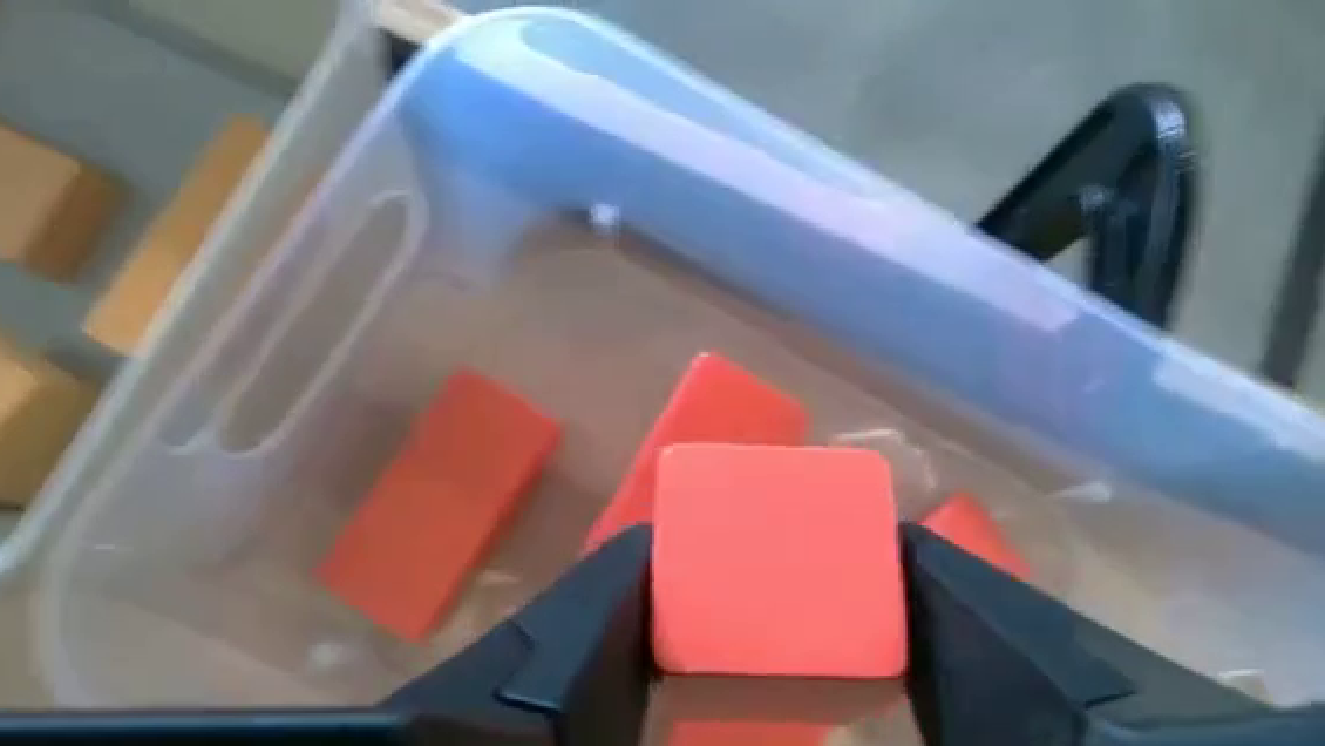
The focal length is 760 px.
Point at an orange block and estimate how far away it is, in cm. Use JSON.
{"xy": [439, 505], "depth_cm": 17.7}
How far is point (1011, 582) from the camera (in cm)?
8.4
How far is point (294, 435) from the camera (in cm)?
15.3
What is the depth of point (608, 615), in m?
0.08
